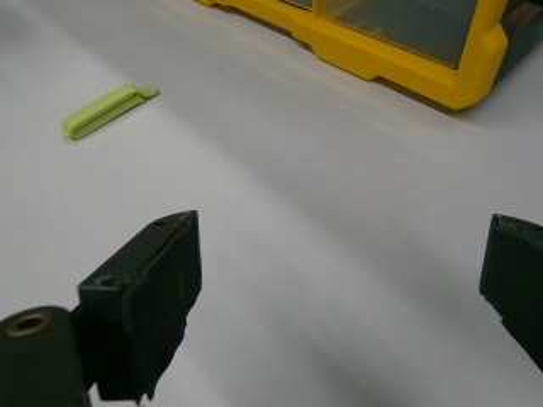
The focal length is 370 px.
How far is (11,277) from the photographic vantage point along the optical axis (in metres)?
0.20

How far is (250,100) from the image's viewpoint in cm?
26.0

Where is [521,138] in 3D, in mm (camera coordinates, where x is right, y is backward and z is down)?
(149, -206, -39)

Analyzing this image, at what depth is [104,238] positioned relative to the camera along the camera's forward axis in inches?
7.98

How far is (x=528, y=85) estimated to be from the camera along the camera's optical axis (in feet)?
0.77

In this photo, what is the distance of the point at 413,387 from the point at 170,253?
112 mm

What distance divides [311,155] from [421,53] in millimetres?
98

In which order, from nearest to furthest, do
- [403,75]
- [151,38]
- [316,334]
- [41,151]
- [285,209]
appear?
1. [316,334]
2. [285,209]
3. [403,75]
4. [41,151]
5. [151,38]

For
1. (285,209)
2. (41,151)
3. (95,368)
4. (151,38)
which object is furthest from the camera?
(151,38)

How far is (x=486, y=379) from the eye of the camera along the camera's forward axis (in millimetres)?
134

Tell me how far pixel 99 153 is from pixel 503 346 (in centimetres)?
24.5

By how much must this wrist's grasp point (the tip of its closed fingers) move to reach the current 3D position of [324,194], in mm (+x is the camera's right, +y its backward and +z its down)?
(10, -89, -12)

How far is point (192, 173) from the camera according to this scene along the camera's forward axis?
8.78 inches

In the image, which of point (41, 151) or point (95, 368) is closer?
point (95, 368)

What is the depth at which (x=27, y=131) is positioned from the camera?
0.27 meters

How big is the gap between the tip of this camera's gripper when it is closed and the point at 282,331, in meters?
0.07

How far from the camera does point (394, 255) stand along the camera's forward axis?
0.563 ft

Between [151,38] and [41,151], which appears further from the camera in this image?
[151,38]

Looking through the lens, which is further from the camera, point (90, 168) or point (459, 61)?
point (90, 168)

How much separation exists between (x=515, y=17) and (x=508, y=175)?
8.8cm

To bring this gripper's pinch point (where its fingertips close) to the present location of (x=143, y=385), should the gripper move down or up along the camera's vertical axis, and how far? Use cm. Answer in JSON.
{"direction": "down", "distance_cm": 2.7}

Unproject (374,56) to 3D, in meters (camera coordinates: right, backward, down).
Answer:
(0.069, -0.240, -0.098)

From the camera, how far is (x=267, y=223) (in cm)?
19.4

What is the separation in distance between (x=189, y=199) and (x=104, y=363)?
0.483ft

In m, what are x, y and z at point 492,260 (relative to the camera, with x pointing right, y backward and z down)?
(0.055, -0.086, 0.014)

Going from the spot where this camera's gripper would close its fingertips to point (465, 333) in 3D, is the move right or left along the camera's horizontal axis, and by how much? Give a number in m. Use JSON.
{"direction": "right", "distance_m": 0.061}

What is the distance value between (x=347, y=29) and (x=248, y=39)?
92 mm
